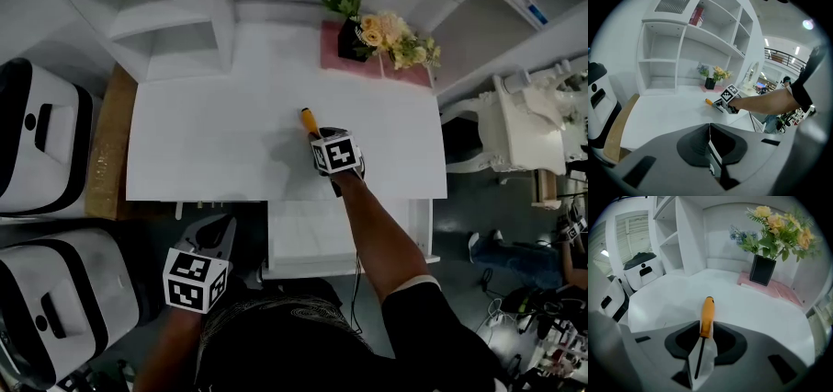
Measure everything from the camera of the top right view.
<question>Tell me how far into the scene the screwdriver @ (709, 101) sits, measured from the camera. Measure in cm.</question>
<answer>44.8 centimeters</answer>
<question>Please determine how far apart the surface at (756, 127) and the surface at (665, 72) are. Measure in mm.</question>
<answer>1128 millimeters</answer>
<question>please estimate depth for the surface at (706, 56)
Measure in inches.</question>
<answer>24.0 inches</answer>
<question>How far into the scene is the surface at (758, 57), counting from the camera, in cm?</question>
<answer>113.4 centimeters</answer>
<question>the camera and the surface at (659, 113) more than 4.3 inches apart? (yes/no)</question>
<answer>yes</answer>
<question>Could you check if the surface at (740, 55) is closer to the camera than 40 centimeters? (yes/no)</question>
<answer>no</answer>
